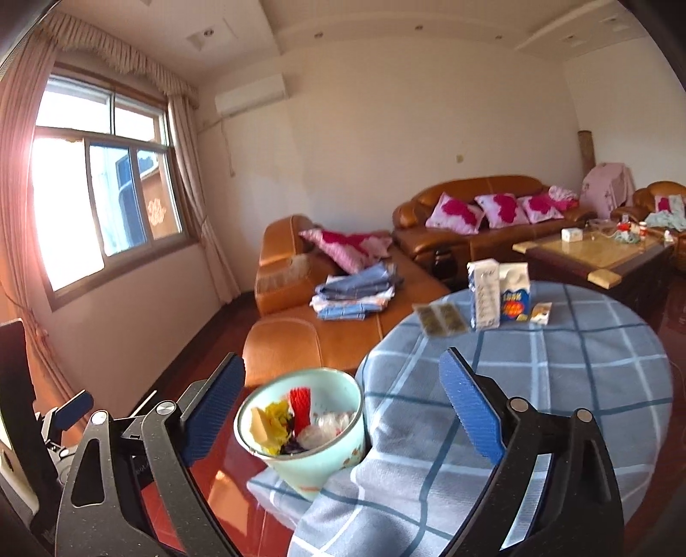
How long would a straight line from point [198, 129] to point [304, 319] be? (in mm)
2733 mm.

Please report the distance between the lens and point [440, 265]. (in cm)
192.1 cm.

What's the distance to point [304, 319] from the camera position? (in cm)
119.8 cm.

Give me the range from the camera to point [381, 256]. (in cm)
200.4 cm.

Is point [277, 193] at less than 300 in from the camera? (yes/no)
Yes.

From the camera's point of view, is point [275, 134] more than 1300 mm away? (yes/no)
Yes.

